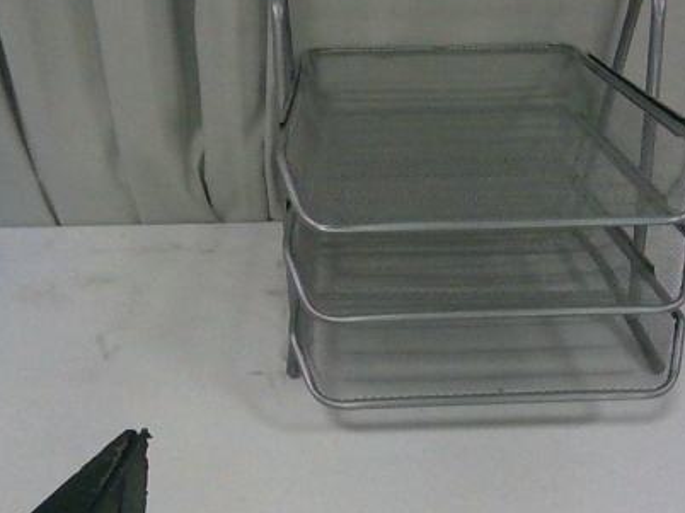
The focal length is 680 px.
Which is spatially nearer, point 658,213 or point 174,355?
point 658,213

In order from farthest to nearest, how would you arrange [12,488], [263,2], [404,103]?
1. [404,103]
2. [263,2]
3. [12,488]

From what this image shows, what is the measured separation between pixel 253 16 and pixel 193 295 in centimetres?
26.3

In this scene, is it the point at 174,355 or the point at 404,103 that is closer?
the point at 174,355

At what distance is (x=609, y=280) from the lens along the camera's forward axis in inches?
23.72

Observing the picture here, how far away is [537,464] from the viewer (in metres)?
0.451

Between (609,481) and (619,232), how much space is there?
0.204 metres

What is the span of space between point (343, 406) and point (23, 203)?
46.2 centimetres

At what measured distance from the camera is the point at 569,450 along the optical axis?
463mm

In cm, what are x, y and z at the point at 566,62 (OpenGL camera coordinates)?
(22.2, 19.2, -67.8)

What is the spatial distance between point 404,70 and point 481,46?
3.05 inches

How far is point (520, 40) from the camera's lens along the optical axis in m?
0.665

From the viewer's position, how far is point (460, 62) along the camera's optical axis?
682 mm

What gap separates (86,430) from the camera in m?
0.486

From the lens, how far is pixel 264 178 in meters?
0.711

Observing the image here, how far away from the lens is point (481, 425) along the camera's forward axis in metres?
0.486

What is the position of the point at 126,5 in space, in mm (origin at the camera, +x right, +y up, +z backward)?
(-191, 222, -607)

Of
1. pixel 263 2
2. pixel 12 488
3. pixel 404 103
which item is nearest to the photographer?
pixel 12 488

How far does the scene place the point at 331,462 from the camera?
455 mm

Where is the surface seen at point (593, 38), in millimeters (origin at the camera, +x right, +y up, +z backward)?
(245, 212, -666)

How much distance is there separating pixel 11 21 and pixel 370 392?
1.510 feet

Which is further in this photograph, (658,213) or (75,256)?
(75,256)

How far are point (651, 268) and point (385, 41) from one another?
0.339 metres
